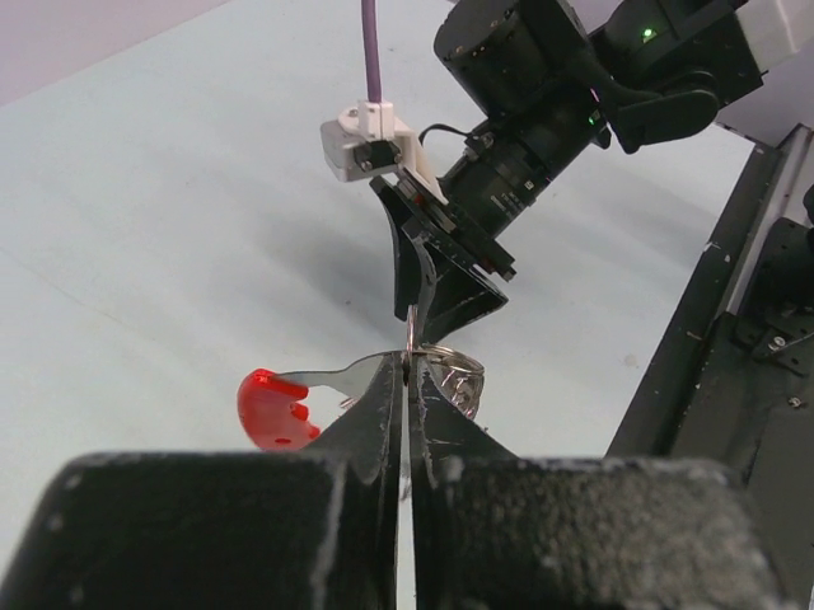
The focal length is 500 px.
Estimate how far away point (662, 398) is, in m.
0.434
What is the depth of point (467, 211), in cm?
32.0
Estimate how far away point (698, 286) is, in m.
0.511
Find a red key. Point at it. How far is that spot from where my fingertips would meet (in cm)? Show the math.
Where the fingertips would meet: at (405, 368), depth ≈ 14.9 cm
Red key: at (275, 422), depth ≈ 18.6 cm
Ahead = object depth - fingertip depth = 18.6 - 14.9 = 3.7 cm
Right of the fingertips ≈ -4.9 cm
Down from the fingertips ≈ 2.5 cm
Straight-line distance = sqrt(ahead^2 + right^2 + down^2) = sqrt(3.7^2 + (-4.9)^2 + 2.5^2) = 6.6 cm
